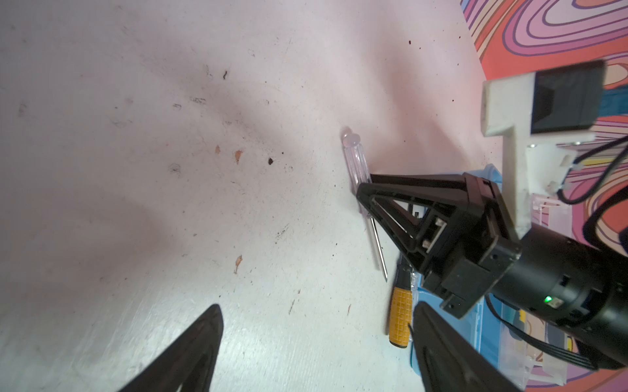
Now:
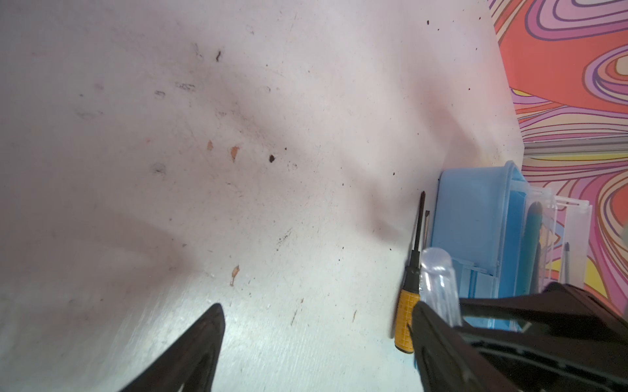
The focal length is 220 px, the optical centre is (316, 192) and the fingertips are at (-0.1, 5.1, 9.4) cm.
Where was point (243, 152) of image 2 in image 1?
[246, 155]
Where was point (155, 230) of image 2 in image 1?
[171, 220]
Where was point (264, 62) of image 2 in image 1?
[263, 79]
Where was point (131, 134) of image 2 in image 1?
[153, 139]
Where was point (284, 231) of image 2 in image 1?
[282, 226]
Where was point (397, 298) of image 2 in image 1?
[390, 295]
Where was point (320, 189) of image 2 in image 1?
[313, 190]
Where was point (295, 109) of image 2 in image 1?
[290, 119]
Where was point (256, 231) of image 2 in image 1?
[257, 225]
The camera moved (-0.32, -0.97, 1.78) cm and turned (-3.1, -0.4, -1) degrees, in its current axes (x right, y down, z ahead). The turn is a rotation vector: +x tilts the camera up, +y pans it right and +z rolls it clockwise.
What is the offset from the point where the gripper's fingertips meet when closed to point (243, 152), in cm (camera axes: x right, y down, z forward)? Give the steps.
Match in image 1: (246, 155)
Lens distortion: small
Corrected for the turn = (246, 155) rotated by (3.1, 0.4, 1) degrees = (248, 142)
Parallax in y = 142 - 152 = -10 px
Pixels from centre = 142 - 192 = -50 px
Depth = (focal length * move down - pixels from centre * move ahead) / parallax = (220 * (-0.97) - (-50) * 1.78) / (-10) = (-213.4 - (-89)) / (-10) = -124.4 / (-10) = 12.4 cm
Right of the camera ≈ -4.1 cm
Down from the camera ≈ -2.1 cm
From the fingertips = (right, down, depth) - fingertips = (-4.1, -2.1, 12.4) - (-0.1, 5.1, 9.4) = (-4.0, -7.2, 3.0) cm
Is that point where the fingertips would close? no
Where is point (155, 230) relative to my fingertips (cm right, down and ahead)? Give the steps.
Match in image 1: (171, 220)
Lens distortion: small
Corrected for the turn = (171, 220) rotated by (3.1, 0.4, 1) degrees = (174, 205)
Parallax in y = 205 - 230 = -25 px
Pixels from centre = 205 - 192 = 13 px
Depth = (focal length * move down - pixels from centre * move ahead) / parallax = (220 * (-0.97) - 13 * 1.78) / (-25) = (-213.4 - 23.14) / (-25) = -236.54 / (-25) = 9.5 cm
Right of the camera = (x - centre x) * depth / focal length = (155 - 316) * 9.5 / 220 = -7.0 cm
Down from the camera = (y - centre y) * depth / focal length = (230 - 192) * 9.5 / 220 = 1.6 cm
From the fingertips = (right, down, depth) - fingertips = (-7.0, 1.6, 9.5) - (-0.1, 5.1, 9.4) = (-6.9, -3.5, 0.1) cm
Is that point where the fingertips would close? no
